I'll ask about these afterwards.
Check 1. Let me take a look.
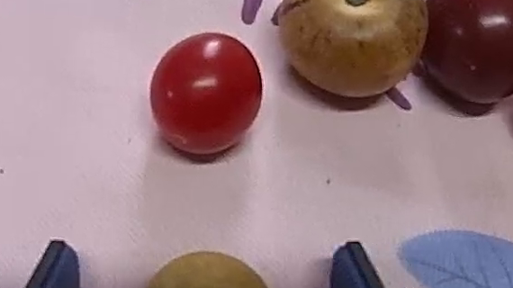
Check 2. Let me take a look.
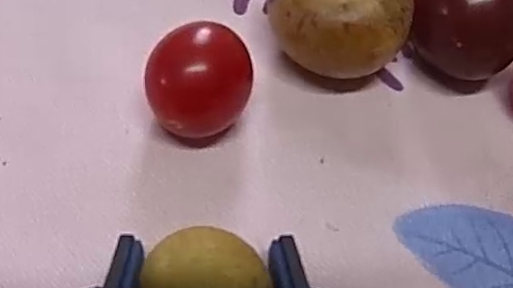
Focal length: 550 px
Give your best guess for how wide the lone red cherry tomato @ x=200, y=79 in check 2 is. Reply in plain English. Looks like 0.029 metres.
